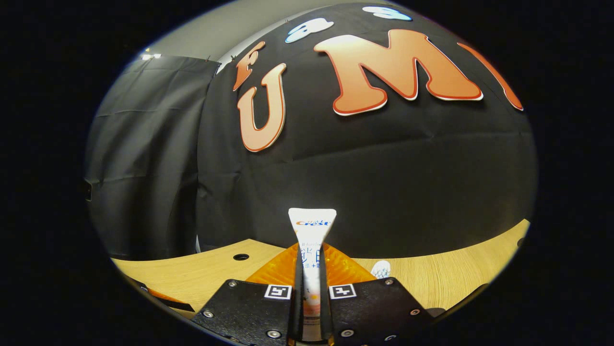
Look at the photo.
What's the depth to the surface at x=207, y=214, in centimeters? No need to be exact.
approx. 57 centimeters

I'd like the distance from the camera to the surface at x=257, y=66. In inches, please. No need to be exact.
approx. 18 inches

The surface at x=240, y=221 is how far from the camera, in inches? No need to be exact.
approx. 21 inches

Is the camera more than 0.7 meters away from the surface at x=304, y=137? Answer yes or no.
no

